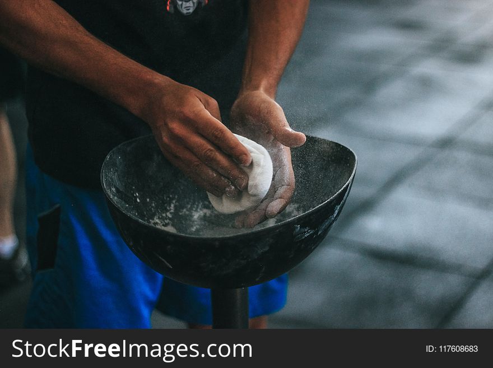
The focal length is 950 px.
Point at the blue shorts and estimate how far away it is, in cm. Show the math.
Location: (104, 268)
Edges: (28, 234), (270, 313)
Apparent span = √((270 - 28)² + (313 - 234)²) = 255 px
True span ≈ 43.1 cm
Distance = focal length × true span / apparent span = 950 × 43.1 / 255 = 160.6 cm
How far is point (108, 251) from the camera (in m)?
1.58
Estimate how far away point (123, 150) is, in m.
1.45
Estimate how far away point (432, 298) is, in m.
2.36
